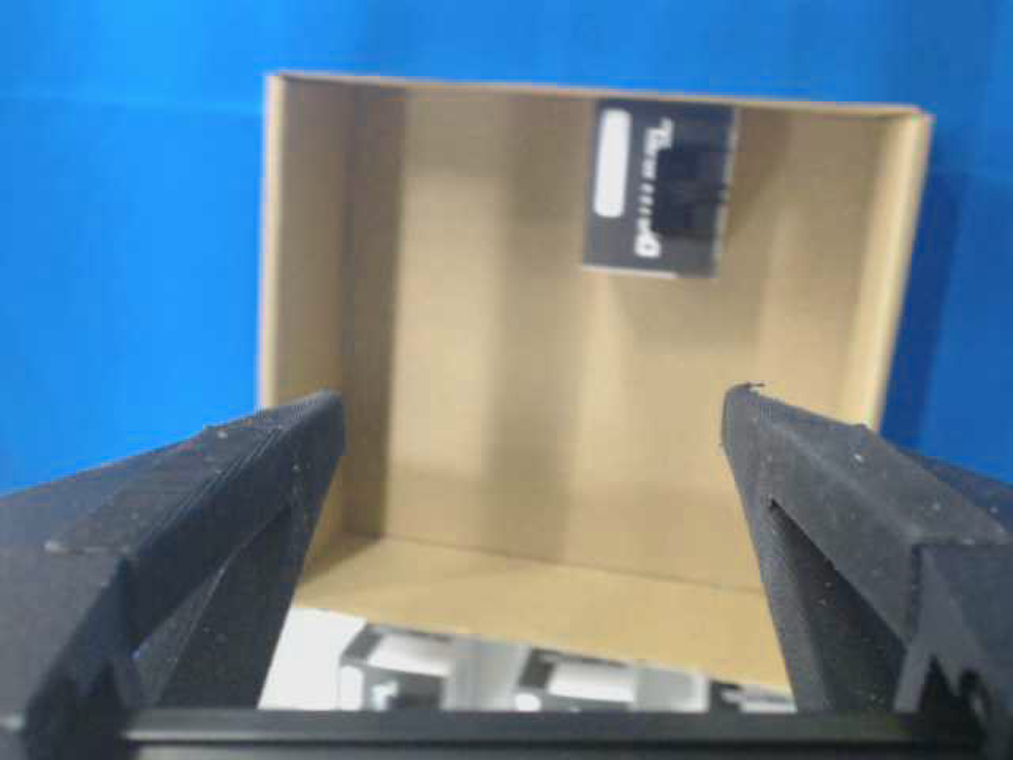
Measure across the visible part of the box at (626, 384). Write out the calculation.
Physical span ≈ 22.0 cm
Endpoints: (261, 365), (882, 398)
Apparent span = √((882 - 261)² + (398 - 365)²) = 622 px
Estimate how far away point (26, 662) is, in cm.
8.0
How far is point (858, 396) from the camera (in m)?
0.369
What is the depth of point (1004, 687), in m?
0.080
